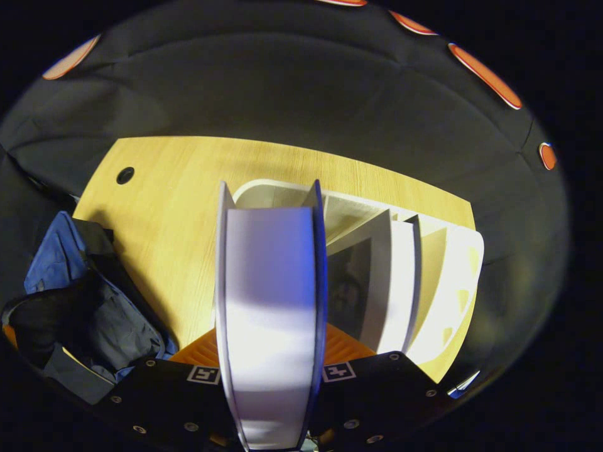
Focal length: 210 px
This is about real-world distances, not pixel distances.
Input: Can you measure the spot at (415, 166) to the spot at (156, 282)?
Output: Estimated: 23.5 inches.
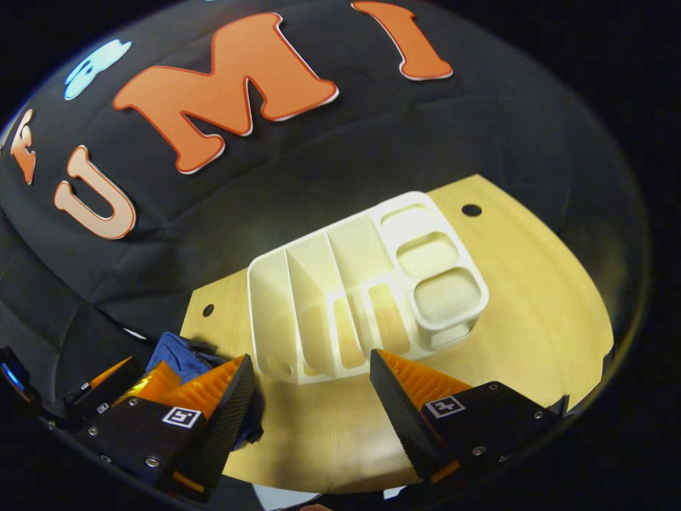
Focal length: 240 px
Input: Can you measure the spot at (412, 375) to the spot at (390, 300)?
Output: Estimated: 13.0 inches.
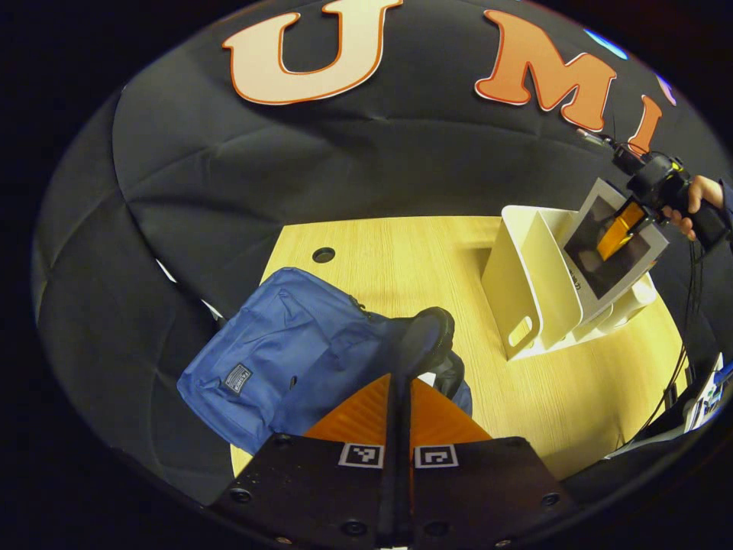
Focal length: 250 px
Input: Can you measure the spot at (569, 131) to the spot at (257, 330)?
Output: Estimated: 31.2 inches.
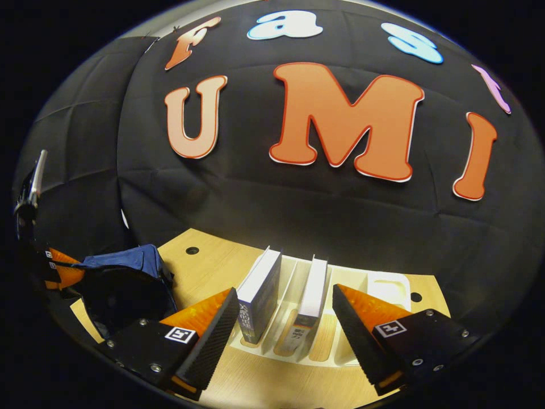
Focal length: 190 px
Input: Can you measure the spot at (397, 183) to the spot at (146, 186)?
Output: Estimated: 36.8 inches.
